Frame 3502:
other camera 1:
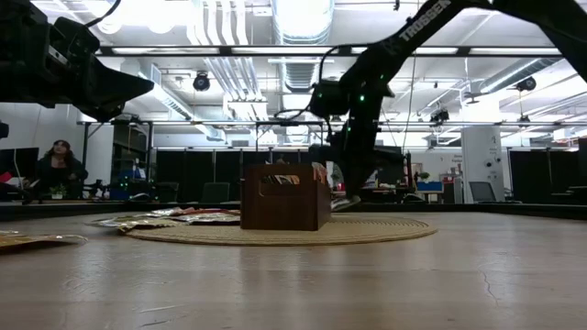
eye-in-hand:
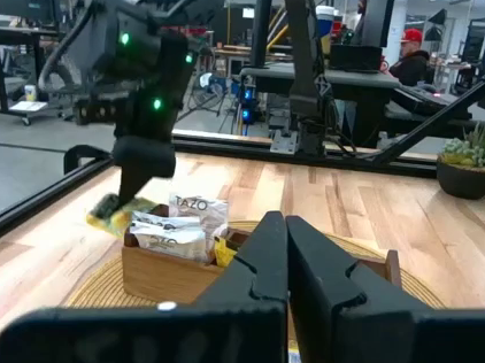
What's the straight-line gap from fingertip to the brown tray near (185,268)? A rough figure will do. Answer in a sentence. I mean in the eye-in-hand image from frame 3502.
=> It's 297 mm.
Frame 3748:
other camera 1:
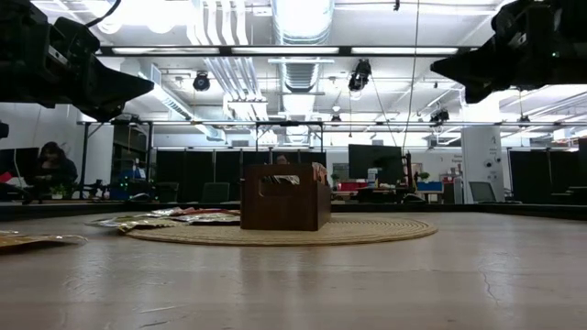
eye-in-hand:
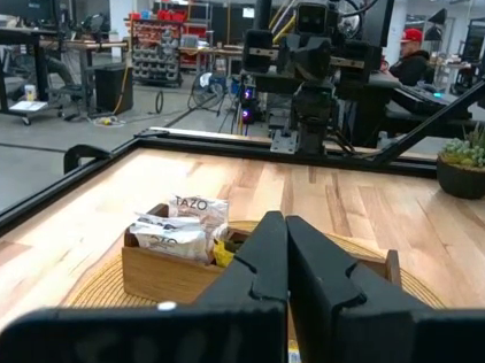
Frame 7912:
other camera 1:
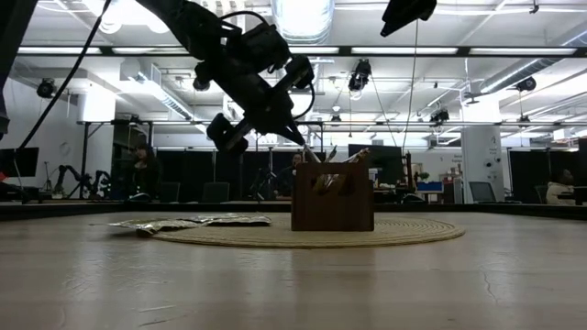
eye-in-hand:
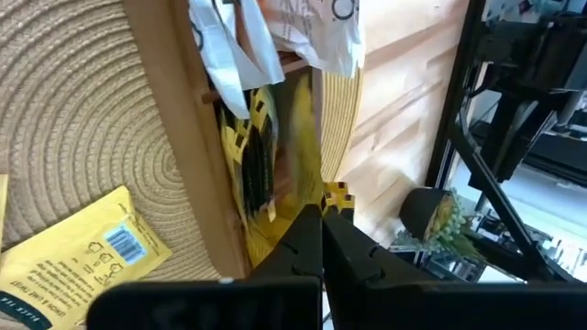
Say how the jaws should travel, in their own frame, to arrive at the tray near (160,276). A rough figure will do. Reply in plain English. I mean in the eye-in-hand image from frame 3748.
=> 113 mm left, 195 mm down and 241 mm forward to reach the tray near (160,276).
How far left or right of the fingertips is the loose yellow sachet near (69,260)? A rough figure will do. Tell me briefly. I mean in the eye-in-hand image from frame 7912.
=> Just about 129 mm left.
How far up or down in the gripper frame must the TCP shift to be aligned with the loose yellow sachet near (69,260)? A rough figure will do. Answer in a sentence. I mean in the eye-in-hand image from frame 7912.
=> Move 43 mm down.
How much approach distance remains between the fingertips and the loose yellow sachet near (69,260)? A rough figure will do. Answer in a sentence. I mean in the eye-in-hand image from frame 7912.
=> That'd be 31 mm.
